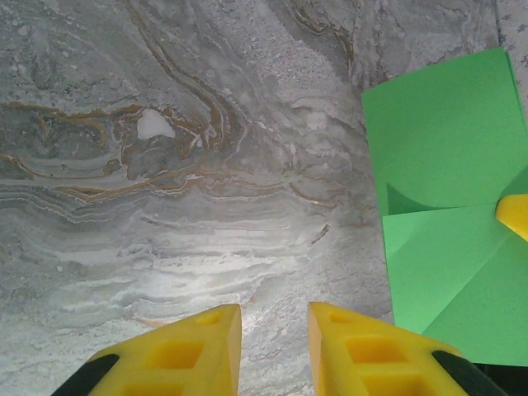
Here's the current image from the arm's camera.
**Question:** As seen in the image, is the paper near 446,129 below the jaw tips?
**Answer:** no

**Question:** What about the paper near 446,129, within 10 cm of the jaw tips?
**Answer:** no

